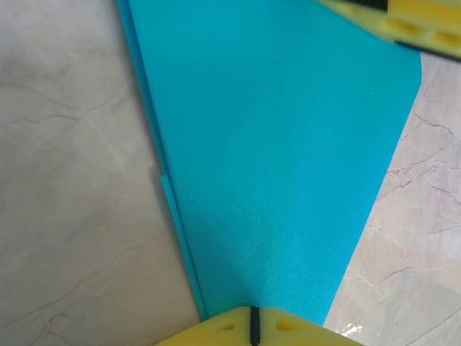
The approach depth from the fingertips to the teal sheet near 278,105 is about 0.02 m.
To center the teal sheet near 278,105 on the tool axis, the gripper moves 0.01 m to the right and 0.05 m up.
